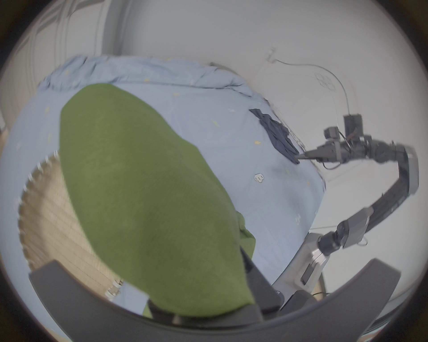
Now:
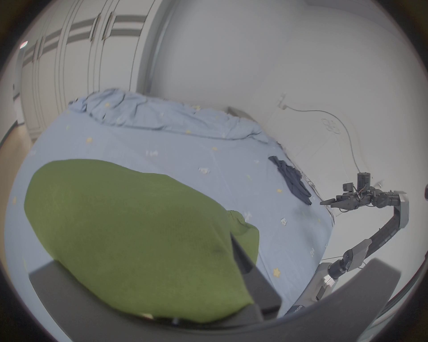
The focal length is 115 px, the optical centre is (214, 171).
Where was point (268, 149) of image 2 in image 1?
[251, 102]
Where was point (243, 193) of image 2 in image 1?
[203, 138]
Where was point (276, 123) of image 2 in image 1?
[264, 78]
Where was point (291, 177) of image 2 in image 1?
[276, 132]
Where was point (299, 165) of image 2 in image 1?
[287, 123]
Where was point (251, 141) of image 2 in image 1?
[229, 92]
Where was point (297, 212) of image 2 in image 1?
[279, 169]
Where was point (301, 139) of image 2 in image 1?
[291, 95]
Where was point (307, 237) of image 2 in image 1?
[291, 201]
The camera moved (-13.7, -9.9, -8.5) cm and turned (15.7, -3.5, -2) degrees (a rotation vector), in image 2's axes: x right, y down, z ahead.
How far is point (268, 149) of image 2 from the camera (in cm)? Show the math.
Match in image 1: (251, 102)
Lens distortion: too large to triangulate
Depth by eye ≈ 101.0 cm
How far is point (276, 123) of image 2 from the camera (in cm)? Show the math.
Match in image 1: (264, 78)
Lens distortion: too large to triangulate
Depth by eye ≈ 129.0 cm
